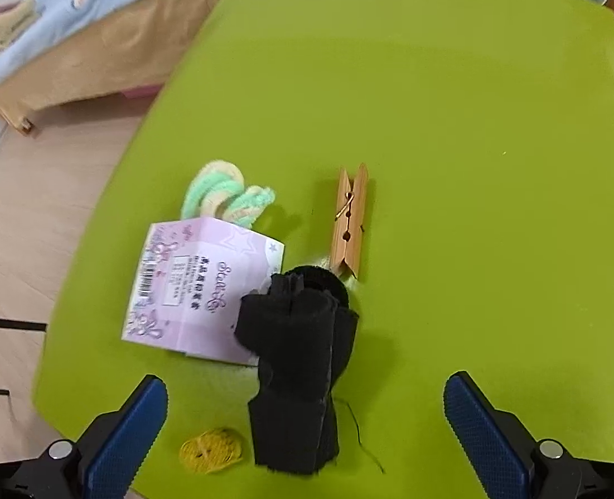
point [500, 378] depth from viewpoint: 131 millimetres
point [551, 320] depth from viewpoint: 135 millimetres
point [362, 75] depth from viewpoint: 216 millimetres
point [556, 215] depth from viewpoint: 154 millimetres
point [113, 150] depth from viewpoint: 861 millimetres
